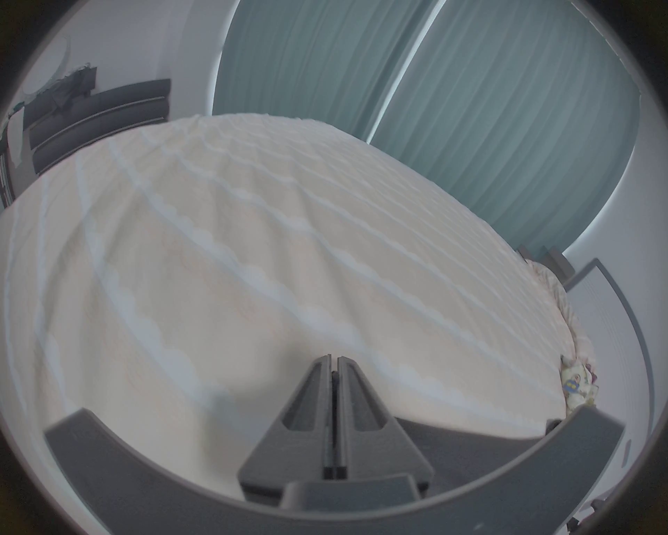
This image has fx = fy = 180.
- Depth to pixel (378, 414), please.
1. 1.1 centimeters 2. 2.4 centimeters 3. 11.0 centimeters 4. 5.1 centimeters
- 4
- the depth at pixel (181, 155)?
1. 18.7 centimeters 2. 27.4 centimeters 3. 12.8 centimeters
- 1
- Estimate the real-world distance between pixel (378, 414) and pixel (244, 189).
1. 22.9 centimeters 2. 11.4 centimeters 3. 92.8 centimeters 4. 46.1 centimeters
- 1
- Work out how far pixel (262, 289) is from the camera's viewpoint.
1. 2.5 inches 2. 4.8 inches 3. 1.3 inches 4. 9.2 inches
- 2
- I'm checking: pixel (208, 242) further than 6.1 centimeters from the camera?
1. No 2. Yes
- 2
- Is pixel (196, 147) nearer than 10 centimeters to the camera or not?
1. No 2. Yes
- 1
